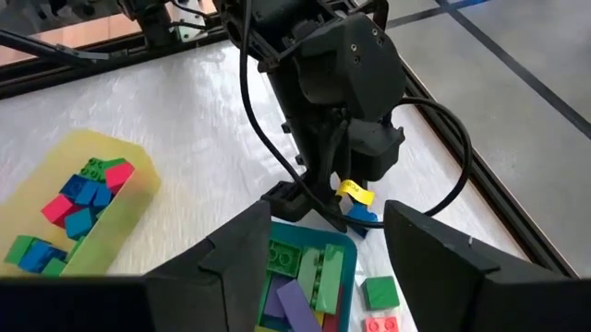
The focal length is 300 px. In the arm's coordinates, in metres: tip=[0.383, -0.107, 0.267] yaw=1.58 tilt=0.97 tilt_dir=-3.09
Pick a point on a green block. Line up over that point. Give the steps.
Green block: at (379, 292)
Going straight down, the gripper lands at: (320, 315)
Error right in the picture ≈ 0.062 m
Error up in the picture ≈ 0.023 m
Picture right, in the arm's axes = (cos(yaw), sin(yaw)) = (cos(1.58), sin(1.58)) = (-0.009, 1.000)
Picture up, in the arm's axes = (-sin(yaw), cos(yaw)) = (-1.000, -0.009)
Move = error right × picture right + error up × picture up = 0.062 × (-0.009, 1.000) + 0.023 × (-1.000, -0.009) = (-0.024, 0.062) m
New position = tip + move = (0.383, -0.107) + (-0.024, 0.062) = (0.359, -0.045) m
Length of the move = √((-0.024)² + 0.062²) = 0.066 m
Lined up already (within 0.02 m)? 0.066 ≥ 0.02, so no
